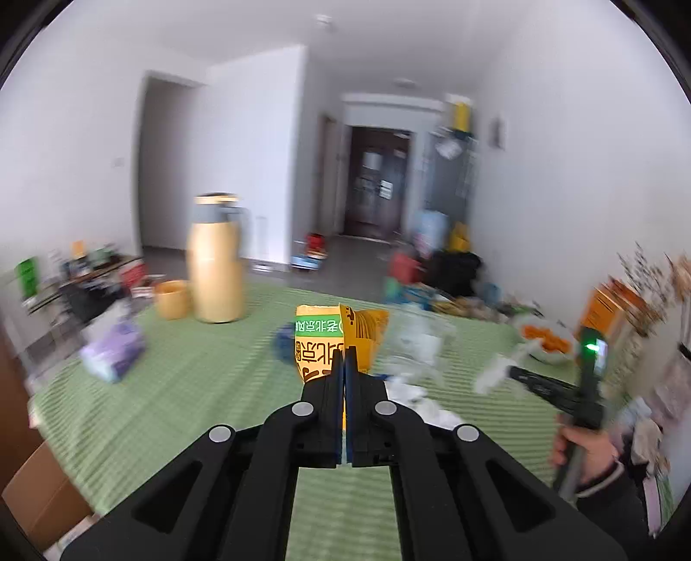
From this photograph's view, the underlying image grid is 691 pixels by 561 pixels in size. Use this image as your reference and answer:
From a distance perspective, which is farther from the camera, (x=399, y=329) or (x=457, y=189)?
(x=457, y=189)

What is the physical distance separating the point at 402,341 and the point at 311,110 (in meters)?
3.200

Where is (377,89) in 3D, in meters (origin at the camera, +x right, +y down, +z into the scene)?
(0.573, -3.244, 3.369)

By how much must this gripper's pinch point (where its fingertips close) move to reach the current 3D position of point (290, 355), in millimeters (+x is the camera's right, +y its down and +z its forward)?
(-98, 89, 360)

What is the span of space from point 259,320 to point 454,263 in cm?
161.1

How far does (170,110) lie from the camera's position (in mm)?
2507

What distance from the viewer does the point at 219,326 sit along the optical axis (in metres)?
0.592

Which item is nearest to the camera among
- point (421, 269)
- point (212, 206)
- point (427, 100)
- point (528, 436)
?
point (528, 436)

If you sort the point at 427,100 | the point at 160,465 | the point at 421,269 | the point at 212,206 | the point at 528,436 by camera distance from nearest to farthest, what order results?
the point at 160,465
the point at 528,436
the point at 212,206
the point at 421,269
the point at 427,100

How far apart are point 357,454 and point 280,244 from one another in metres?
3.029

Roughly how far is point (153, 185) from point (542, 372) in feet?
14.741

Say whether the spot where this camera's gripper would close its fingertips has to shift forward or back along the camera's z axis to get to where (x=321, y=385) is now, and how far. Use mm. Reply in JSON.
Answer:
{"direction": "back", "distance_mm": 33}

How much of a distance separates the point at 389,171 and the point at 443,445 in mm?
4935

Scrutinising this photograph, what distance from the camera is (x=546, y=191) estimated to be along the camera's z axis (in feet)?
3.346

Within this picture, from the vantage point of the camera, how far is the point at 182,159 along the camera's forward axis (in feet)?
9.125

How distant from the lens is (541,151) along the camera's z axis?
1.025 meters

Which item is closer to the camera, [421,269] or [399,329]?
[399,329]

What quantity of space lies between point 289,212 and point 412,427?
295.6 cm

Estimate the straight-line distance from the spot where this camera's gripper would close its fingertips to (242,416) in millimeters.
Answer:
327

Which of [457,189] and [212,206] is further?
[457,189]

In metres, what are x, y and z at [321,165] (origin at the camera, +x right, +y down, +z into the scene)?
(-0.312, -1.878, 3.713)

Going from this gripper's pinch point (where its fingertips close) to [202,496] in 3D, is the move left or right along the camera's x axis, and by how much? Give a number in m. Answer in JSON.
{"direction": "left", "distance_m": 0.033}

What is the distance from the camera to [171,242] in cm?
329.5

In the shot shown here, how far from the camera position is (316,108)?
2.851m

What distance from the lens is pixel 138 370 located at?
40.0 centimetres

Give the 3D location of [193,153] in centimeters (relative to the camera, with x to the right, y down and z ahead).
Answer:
(-193.2, -177.6, 272.7)

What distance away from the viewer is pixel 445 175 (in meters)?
2.687
